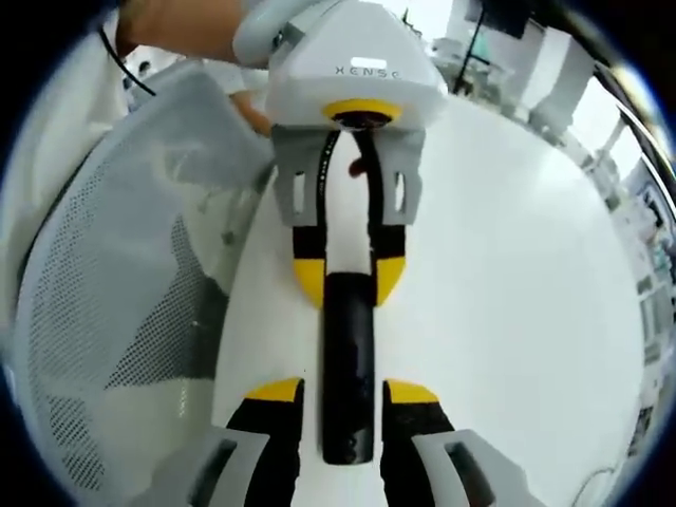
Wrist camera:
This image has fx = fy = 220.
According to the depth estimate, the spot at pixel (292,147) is 11.8 cm from the camera.
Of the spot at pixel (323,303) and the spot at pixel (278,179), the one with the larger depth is the spot at pixel (323,303).
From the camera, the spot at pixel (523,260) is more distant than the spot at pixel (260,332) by 4.4 cm.
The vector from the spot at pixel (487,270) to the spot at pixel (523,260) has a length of 7.5 cm.
